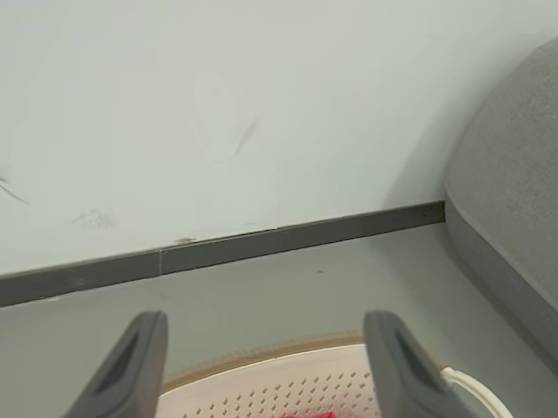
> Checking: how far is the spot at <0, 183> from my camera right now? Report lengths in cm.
Approximately 48.8 cm
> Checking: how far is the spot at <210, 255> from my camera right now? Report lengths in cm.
Approximately 66.4 cm
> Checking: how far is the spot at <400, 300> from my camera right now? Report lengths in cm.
Approximately 66.8 cm
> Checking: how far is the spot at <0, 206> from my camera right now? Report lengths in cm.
Approximately 50.3 cm
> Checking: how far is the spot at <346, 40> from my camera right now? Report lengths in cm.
Approximately 53.4 cm
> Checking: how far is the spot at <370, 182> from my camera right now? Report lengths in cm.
Approximately 69.6 cm
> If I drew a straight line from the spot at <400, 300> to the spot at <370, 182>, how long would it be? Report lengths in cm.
Approximately 16.6 cm
